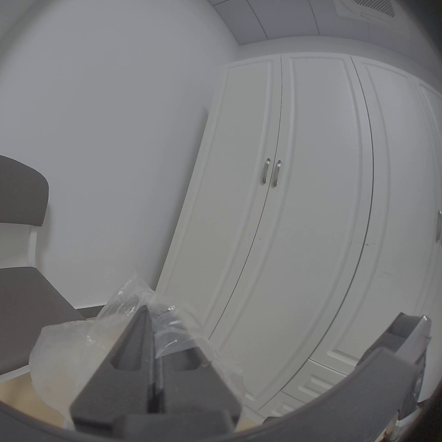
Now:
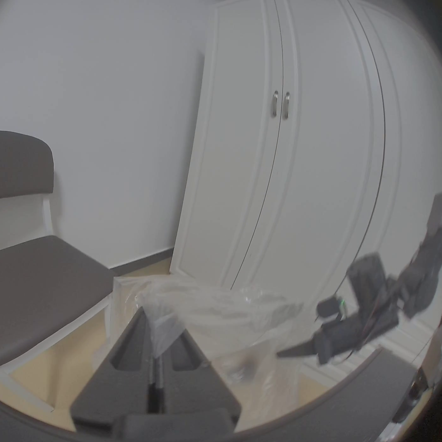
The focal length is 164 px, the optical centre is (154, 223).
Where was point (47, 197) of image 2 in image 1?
[35, 229]
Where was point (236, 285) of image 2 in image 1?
[210, 342]
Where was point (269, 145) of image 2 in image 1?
[256, 211]
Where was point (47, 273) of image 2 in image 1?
[21, 307]
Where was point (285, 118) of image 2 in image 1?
[274, 186]
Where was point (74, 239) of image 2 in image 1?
[55, 273]
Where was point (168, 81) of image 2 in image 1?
[171, 135]
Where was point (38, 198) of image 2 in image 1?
[26, 228]
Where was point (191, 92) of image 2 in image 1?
[191, 148]
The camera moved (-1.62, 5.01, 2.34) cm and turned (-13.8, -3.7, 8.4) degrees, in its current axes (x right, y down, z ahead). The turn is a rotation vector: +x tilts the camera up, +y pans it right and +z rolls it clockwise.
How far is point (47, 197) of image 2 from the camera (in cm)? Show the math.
In image 1: (35, 229)
Lens distortion: too large to triangulate
Depth by eye ~ 53.9 cm
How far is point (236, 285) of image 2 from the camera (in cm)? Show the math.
In image 1: (210, 342)
Lens distortion: too large to triangulate
Depth by eye ~ 68.8 cm
